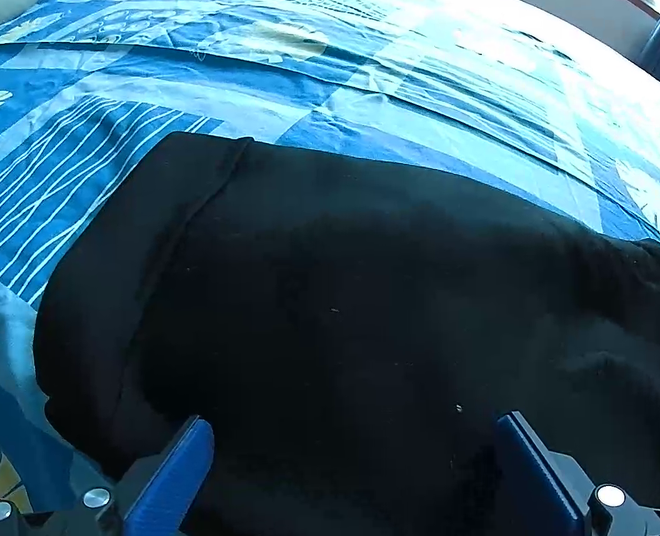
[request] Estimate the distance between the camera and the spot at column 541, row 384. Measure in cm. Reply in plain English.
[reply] I'd say 12.3cm.
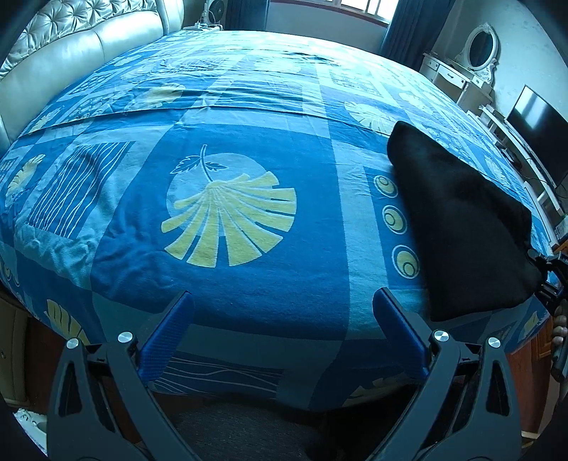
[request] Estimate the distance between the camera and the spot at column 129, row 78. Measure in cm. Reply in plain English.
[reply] I'd say 39.6cm.
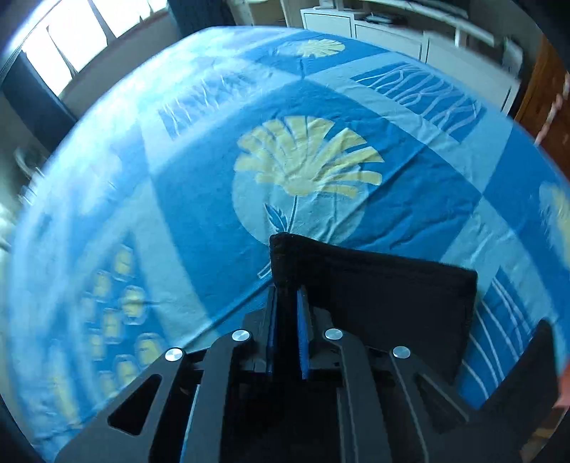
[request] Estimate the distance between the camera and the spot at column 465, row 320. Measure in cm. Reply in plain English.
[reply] I'd say 10.6cm.
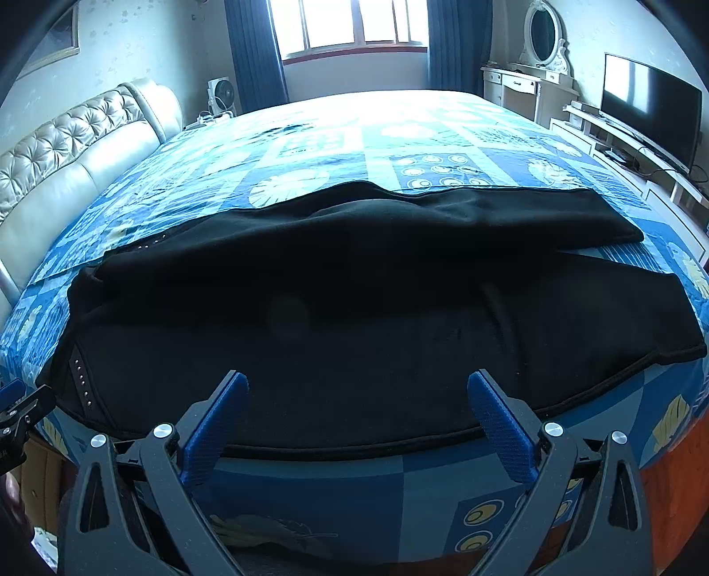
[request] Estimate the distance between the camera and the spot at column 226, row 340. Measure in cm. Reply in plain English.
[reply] I'd say 19.4cm.
